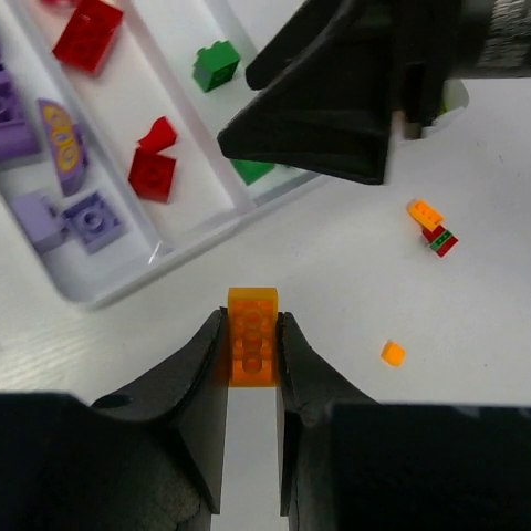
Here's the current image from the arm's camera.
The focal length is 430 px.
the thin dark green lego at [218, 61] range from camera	14 inches
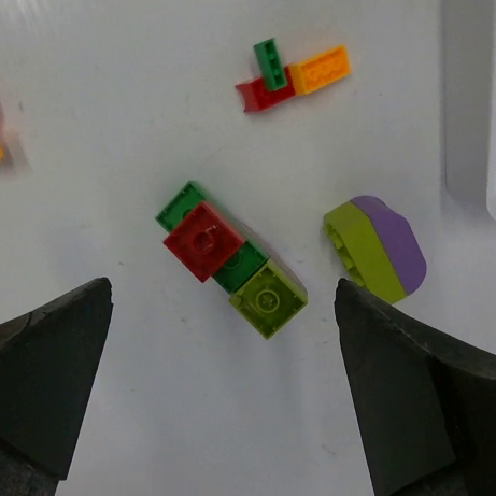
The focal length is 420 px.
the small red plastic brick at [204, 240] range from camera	9 inches
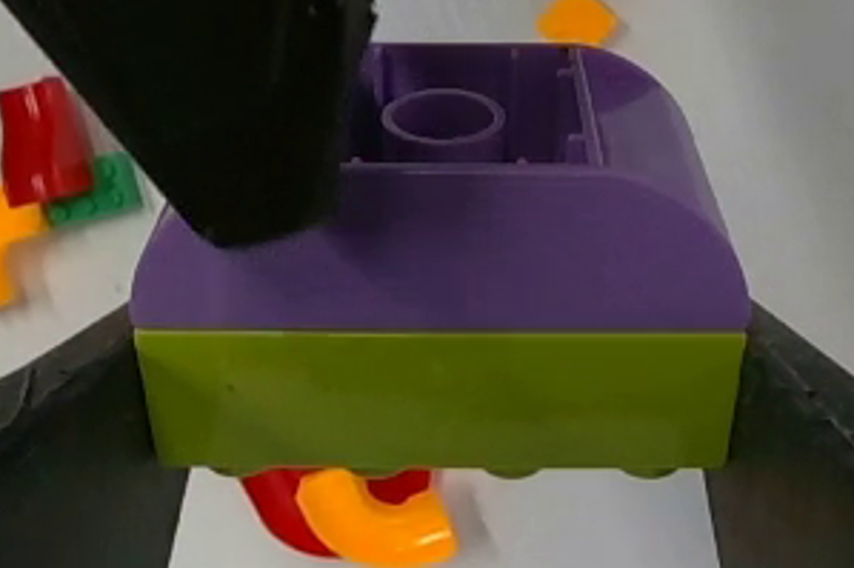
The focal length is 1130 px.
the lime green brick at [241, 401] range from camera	5 inches
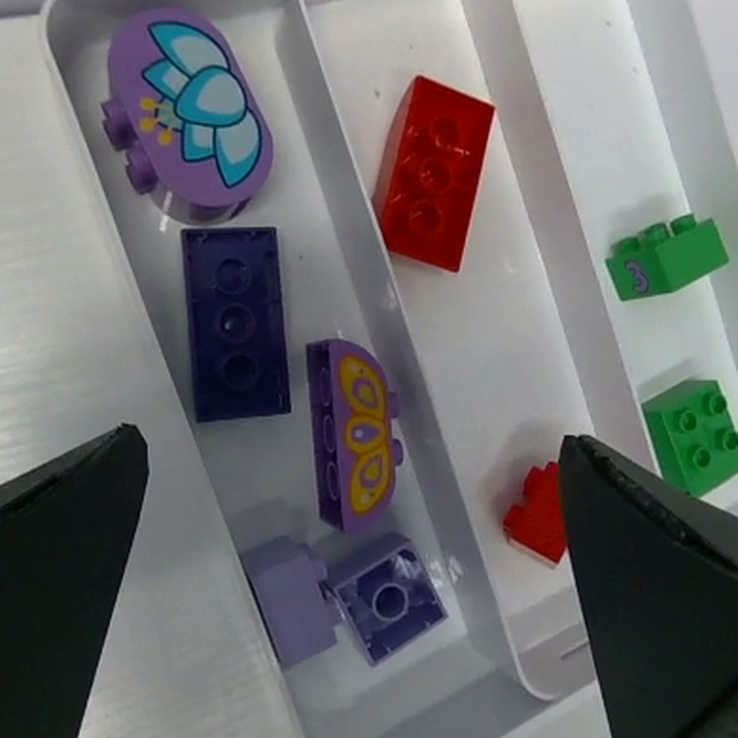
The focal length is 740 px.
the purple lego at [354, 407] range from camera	9 inches
